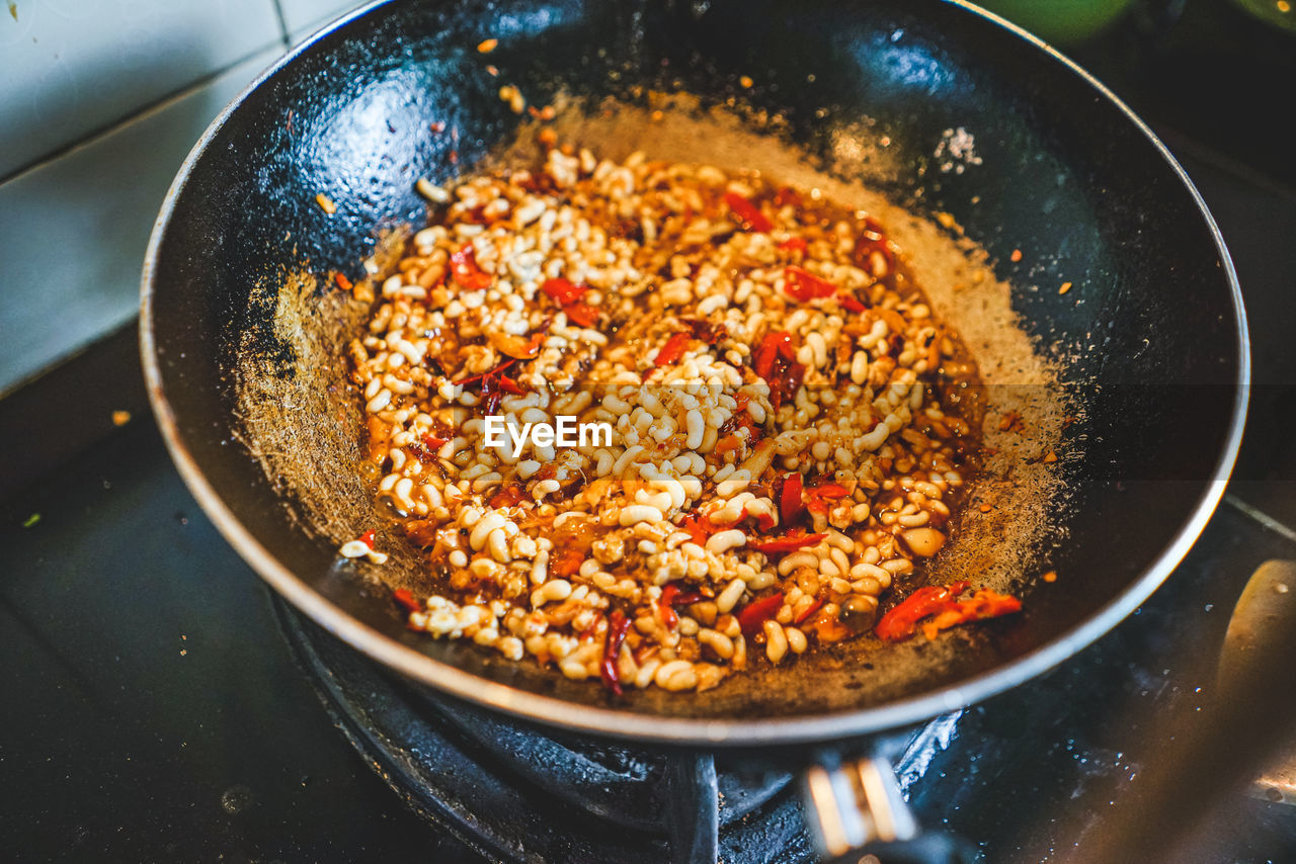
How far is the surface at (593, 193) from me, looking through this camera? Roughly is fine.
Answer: 38 cm, roughly.
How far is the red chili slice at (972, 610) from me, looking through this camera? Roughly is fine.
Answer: 24 cm, roughly.
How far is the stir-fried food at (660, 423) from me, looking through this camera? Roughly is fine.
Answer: 30 cm, roughly.
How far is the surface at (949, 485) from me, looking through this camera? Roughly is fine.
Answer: 30 cm, roughly.
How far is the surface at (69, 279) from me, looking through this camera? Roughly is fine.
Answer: 32 cm, roughly.
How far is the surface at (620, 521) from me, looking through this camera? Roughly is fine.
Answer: 27 cm, roughly.
